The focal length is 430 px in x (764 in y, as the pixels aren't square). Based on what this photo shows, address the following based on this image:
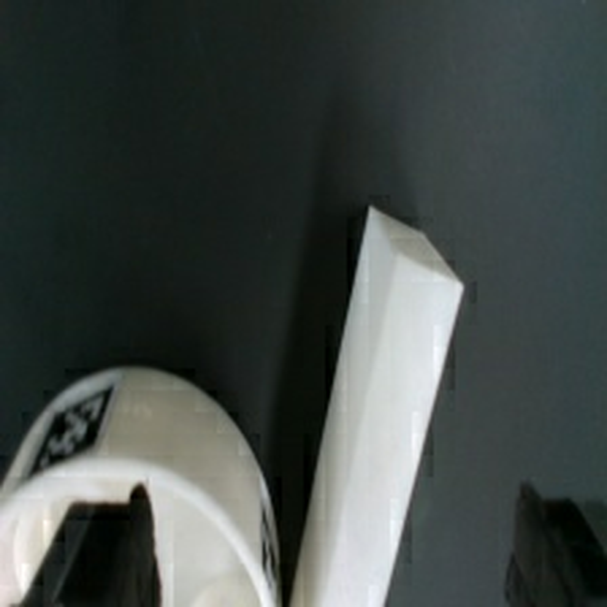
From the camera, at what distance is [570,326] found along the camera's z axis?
163mm

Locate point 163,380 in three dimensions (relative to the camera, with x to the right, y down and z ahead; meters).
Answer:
(-0.048, 0.015, 0.143)

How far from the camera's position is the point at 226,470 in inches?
5.37

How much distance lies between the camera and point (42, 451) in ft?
0.41

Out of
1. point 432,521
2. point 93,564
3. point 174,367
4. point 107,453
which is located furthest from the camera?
point 432,521

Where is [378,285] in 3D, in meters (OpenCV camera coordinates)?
(0.021, -0.002, 0.125)

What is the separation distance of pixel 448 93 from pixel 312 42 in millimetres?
45

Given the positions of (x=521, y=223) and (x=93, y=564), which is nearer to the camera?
(x=93, y=564)

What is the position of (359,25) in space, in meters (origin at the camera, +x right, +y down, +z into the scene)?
(0.016, -0.047, 0.131)

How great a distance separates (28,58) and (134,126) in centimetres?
3.0

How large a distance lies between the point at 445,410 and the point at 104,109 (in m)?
0.13

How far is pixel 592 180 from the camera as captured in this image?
5.97 inches

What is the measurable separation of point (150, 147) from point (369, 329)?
73 mm

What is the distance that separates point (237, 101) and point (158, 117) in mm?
24

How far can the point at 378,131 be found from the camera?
13.8 cm

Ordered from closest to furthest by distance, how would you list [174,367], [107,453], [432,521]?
[107,453] → [174,367] → [432,521]

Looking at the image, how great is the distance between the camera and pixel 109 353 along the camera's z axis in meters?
0.14

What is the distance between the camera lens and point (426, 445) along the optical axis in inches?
6.51

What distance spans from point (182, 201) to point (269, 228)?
0.03 meters

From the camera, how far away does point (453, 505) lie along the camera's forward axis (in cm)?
17.3

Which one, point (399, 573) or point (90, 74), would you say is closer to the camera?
point (90, 74)

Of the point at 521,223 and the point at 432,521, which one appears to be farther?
the point at 432,521

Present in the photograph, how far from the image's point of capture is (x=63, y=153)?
128 mm
